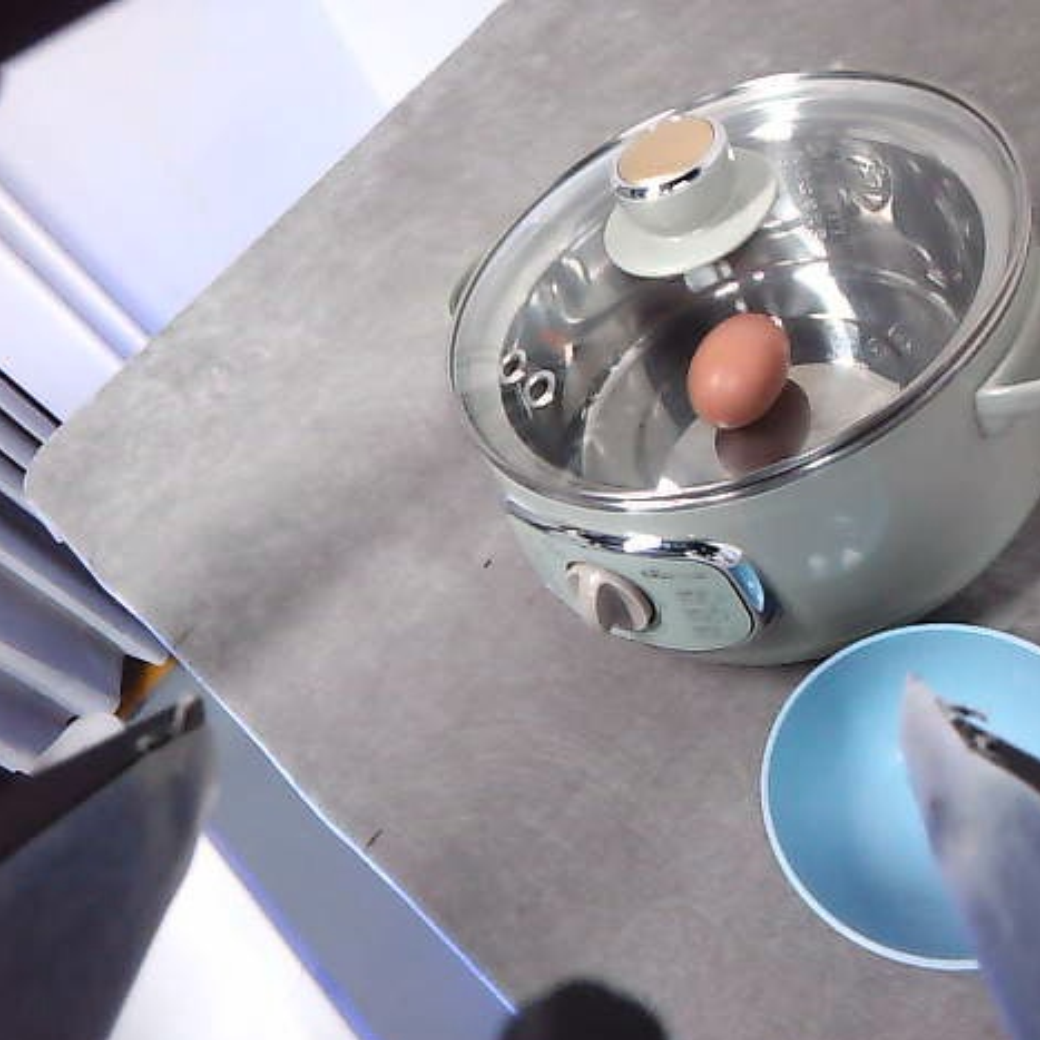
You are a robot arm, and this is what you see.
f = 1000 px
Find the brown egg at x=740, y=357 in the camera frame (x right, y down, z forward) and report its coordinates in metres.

(0.076, -0.077, 0.441)

